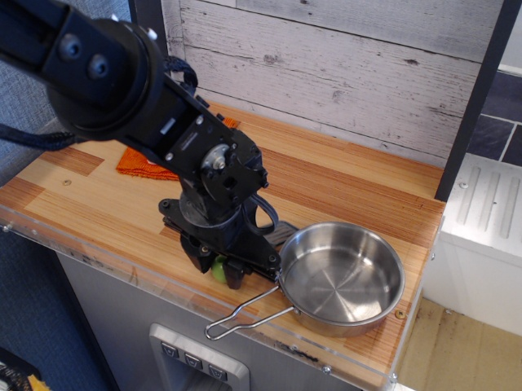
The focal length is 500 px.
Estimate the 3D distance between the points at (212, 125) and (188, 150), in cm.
1.6
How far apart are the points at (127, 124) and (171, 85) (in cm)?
3.5
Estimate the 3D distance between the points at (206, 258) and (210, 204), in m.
0.121
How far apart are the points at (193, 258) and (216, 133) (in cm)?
17.1
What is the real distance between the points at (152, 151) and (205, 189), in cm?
6.1
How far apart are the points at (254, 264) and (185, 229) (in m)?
0.057
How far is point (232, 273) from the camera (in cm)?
36.5
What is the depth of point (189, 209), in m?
0.315
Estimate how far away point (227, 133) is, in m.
0.250
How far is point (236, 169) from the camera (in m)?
0.271
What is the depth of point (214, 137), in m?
0.242
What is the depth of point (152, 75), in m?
0.184
